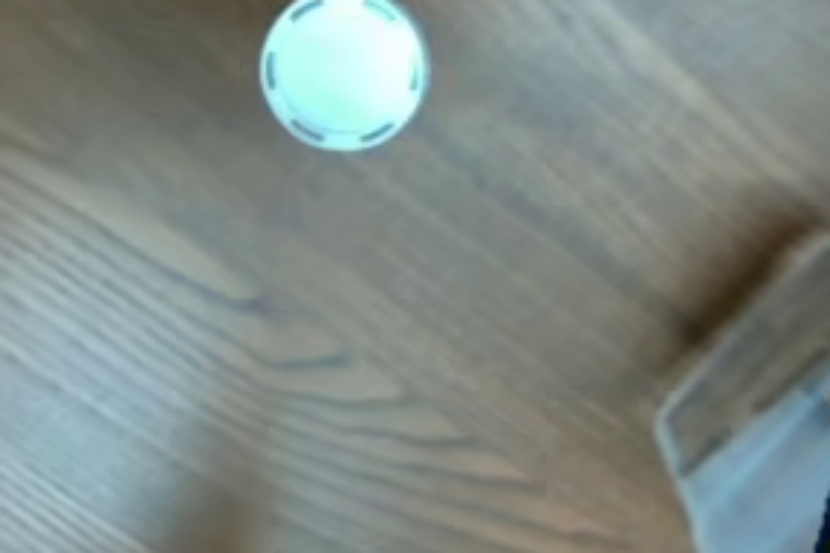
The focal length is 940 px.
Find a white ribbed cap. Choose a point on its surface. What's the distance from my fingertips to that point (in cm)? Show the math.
Where the fingertips would meet: at (355, 506), depth ≈ 9.5 cm
White ribbed cap: at (345, 50), depth ≈ 19.3 cm
Forward = object depth − fingertip depth = 19.3 − 9.5 = 9.8 cm
Right of the fingertips ≈ -0.3 cm
Down from the fingertips ≈ -5.9 cm
Distance = √(forward² + right² + down²) = √(9.8² + (-0.3)² + (-5.9)²) = 11.4 cm
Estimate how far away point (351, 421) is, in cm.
36.9
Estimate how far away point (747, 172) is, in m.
0.339
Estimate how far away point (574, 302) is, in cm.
35.4
